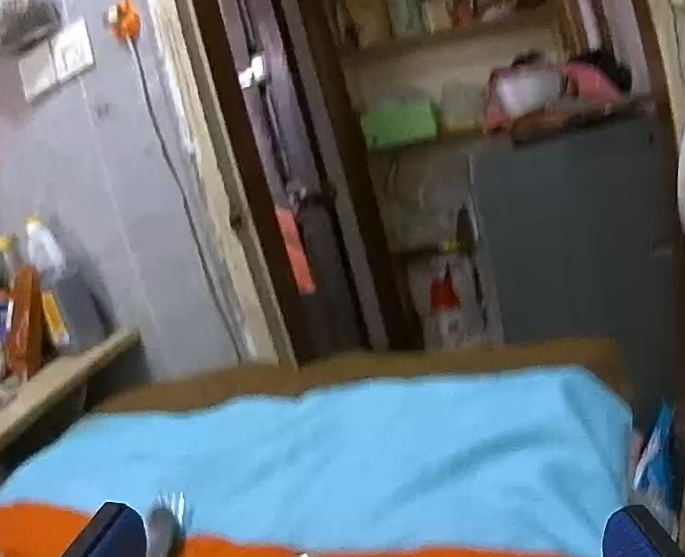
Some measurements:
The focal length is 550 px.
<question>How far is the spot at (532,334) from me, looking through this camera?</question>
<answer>The distance from the camera to the spot at (532,334) is 111.6 cm.</answer>
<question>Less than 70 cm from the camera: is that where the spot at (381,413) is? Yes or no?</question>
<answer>Yes</answer>
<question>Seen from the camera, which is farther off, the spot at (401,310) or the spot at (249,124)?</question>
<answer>Between the spot at (401,310) and the spot at (249,124), the object deeper in the scene is the spot at (401,310).</answer>
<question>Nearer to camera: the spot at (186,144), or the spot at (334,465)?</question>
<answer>Measured from the camera, the closer of the spot at (186,144) and the spot at (334,465) is the spot at (334,465).</answer>
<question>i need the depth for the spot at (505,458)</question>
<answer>Looking through the camera, the spot at (505,458) is about 29.7 cm away.</answer>
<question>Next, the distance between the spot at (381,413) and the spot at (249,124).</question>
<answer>The spot at (381,413) and the spot at (249,124) are 68.6 cm apart.</answer>
